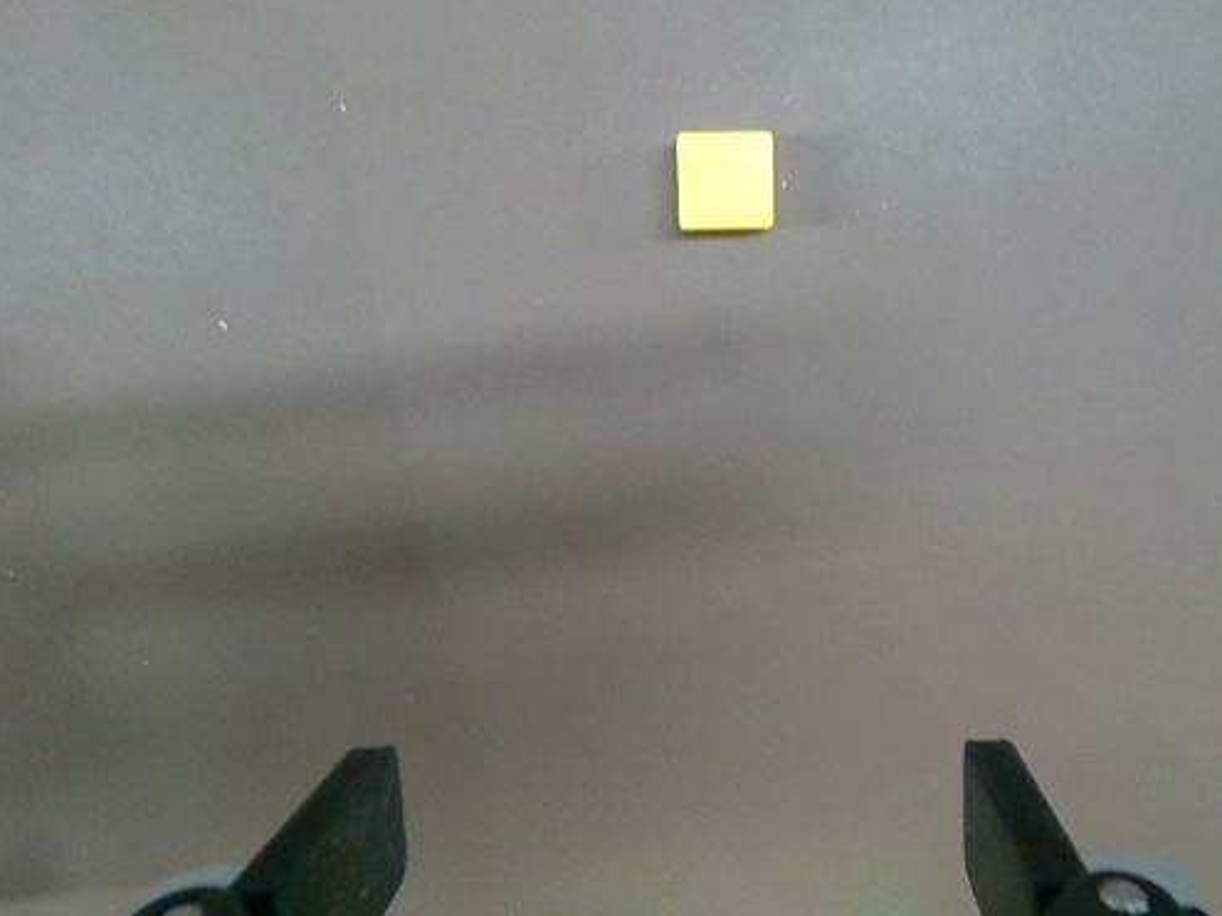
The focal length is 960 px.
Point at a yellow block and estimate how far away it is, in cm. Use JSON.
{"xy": [722, 166], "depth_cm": 50.4}
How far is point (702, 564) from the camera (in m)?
0.598
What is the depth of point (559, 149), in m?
0.544
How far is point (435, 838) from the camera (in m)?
0.651
